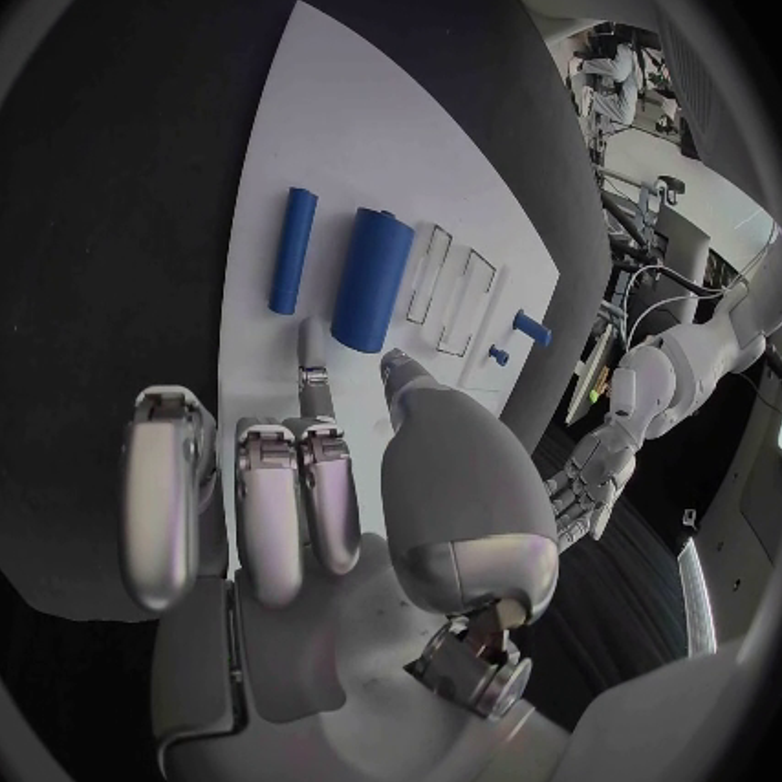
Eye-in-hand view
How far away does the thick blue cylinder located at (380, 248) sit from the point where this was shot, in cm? The range from the camera to the thick blue cylinder located at (380, 248) is 11.2 cm.
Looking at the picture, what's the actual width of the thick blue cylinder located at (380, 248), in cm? The thick blue cylinder located at (380, 248) has a width of 2.8 cm.
